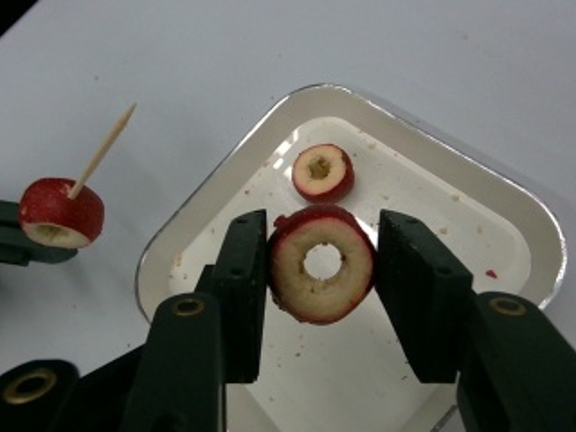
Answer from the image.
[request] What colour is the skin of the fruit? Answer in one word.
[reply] Red
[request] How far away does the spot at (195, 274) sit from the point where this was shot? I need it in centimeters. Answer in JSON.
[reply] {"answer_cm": 20.6}
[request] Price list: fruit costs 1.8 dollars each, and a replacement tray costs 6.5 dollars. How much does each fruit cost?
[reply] 1.8 dollars
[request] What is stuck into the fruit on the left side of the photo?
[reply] A thin pointed stick
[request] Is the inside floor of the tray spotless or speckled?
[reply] It is speckled with small scattered crumbs and bits.
